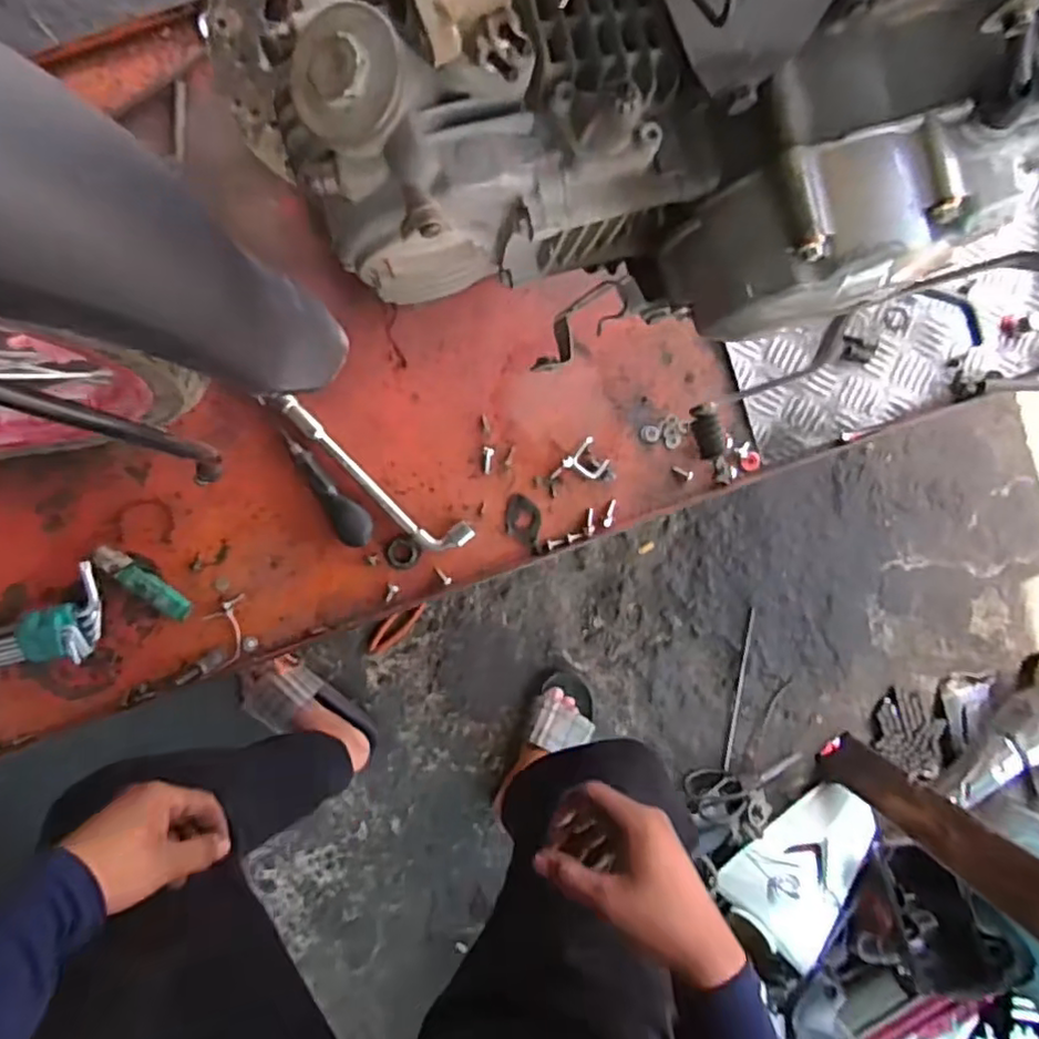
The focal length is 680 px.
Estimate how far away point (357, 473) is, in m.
0.645
